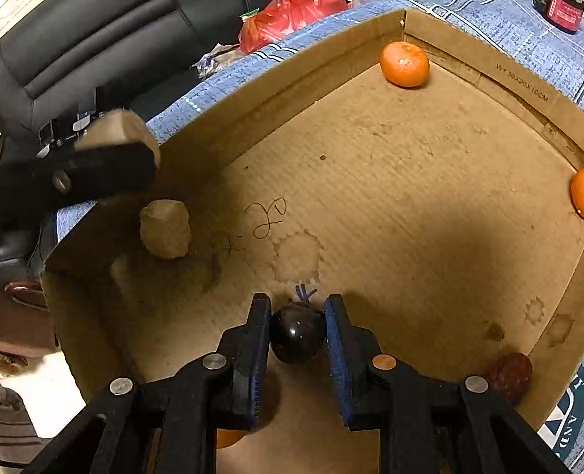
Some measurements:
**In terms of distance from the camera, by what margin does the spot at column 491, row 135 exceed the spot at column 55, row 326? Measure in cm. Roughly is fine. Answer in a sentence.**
The spot at column 491, row 135 sits 4 centimeters further back.

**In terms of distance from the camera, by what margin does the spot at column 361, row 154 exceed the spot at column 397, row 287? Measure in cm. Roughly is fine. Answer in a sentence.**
The spot at column 361, row 154 sits 3 centimeters further back.

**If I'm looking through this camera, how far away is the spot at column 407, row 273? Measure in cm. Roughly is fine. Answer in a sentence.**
Its depth is about 14 centimeters.

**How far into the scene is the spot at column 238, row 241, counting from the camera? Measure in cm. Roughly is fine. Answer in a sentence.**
It's about 15 centimeters away.

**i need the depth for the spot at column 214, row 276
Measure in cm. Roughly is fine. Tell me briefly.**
Around 15 centimeters.

